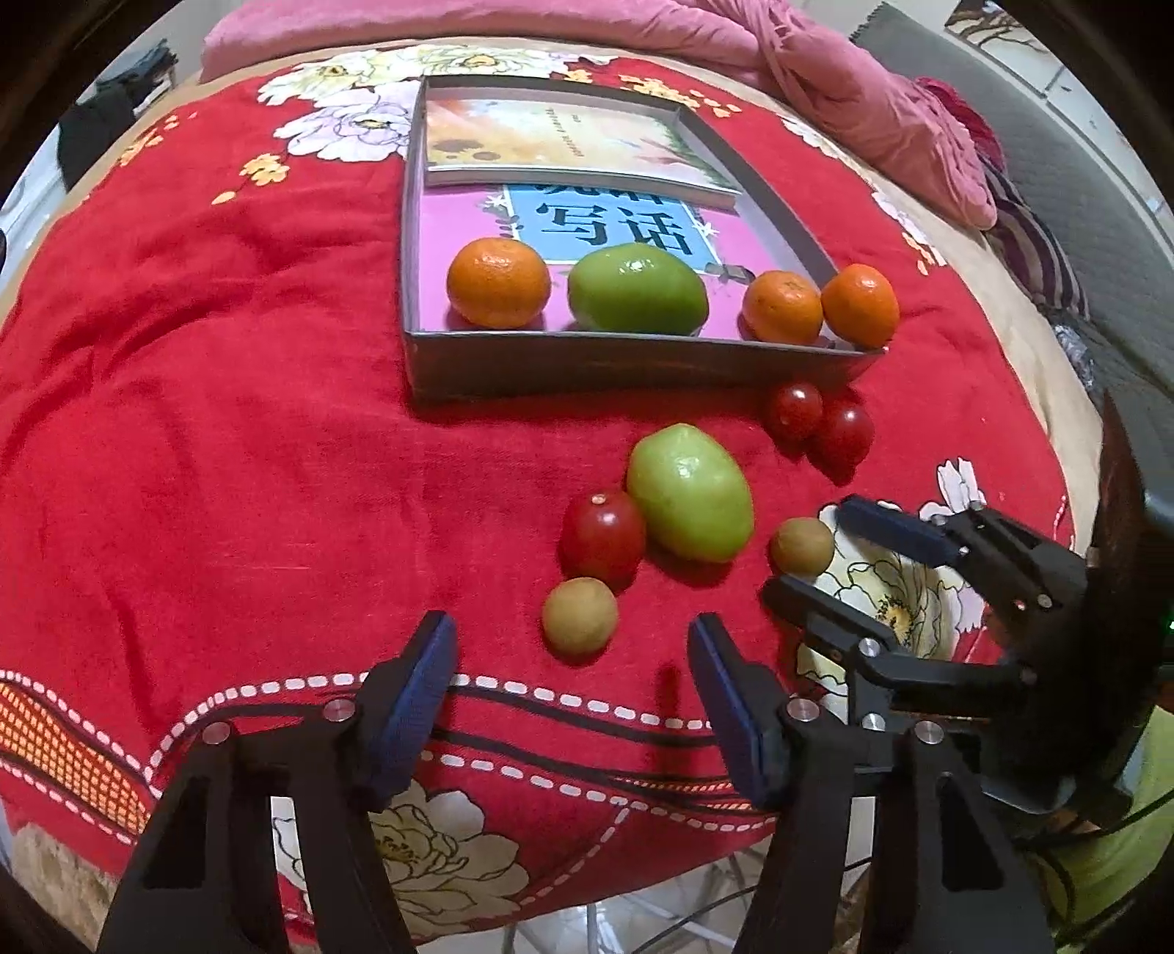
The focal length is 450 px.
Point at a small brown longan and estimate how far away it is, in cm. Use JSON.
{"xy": [580, 615], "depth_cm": 13.2}
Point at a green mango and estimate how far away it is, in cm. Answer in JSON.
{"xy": [690, 494], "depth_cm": 14.1}
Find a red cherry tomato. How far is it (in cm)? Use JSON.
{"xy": [604, 536], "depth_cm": 13.9}
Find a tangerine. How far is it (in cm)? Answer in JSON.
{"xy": [500, 281], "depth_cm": 14.4}
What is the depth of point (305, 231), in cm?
16.6
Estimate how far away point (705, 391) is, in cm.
18.4
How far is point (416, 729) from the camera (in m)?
0.083
